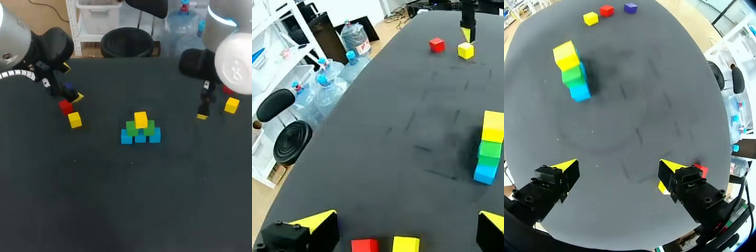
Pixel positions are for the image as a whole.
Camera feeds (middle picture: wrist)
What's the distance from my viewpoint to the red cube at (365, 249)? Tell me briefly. Estimated at 9.2 in.
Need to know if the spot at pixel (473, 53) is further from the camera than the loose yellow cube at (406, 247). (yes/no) Yes
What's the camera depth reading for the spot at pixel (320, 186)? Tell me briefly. About 14.1 in from the camera.
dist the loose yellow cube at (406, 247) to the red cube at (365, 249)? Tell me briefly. Close to 2.4 in.
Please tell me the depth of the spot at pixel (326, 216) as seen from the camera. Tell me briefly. 3.8 in, roughly.
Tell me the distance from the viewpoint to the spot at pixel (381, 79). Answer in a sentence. The camera is 19.4 in from the spot at pixel (381, 79).
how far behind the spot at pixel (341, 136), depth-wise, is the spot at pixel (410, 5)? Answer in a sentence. The gap is 73.1 in.
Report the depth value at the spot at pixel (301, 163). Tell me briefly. Maybe 16.3 in.
